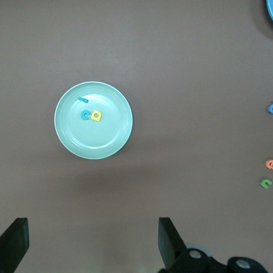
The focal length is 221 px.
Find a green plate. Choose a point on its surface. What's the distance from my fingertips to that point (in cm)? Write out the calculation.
Where the fingertips would meet: at (94, 222), depth: about 16.4 cm
Green plate: at (69, 142), depth: about 57.5 cm
Forward = object depth - fingertip depth = 57.5 - 16.4 = 41.1 cm
Right of the fingertips: about -9.0 cm
Down from the fingertips: about -5.3 cm
Total distance = sqrt(forward^2 + right^2 + down^2) = sqrt(41.1^2 + (-9.0)^2 + (-5.3)^2) = 42.4 cm
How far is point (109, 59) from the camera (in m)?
0.55
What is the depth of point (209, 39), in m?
0.54
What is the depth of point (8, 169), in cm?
60.5
